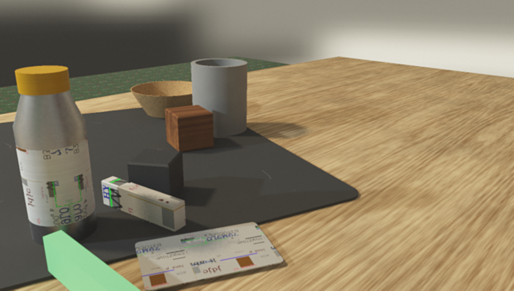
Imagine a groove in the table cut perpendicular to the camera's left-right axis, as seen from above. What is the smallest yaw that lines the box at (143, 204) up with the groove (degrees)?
57
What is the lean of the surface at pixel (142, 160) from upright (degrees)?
89
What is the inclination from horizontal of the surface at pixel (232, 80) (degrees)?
90
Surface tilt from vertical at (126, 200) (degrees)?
0
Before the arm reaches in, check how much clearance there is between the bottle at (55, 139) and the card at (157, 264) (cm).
3.6
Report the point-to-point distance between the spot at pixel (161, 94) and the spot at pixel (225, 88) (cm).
17.9
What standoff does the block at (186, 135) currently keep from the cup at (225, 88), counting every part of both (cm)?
1.1
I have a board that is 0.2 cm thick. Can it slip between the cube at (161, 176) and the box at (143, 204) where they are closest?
yep
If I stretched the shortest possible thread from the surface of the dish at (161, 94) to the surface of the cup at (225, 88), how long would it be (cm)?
2.3
